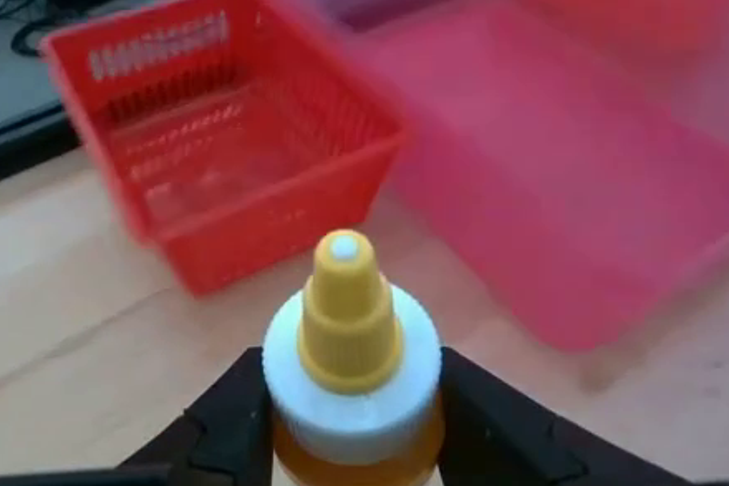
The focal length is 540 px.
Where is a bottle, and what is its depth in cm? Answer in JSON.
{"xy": [353, 340], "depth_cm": 8.0}
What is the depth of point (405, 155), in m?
0.23
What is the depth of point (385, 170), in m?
0.21
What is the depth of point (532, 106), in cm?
30.2
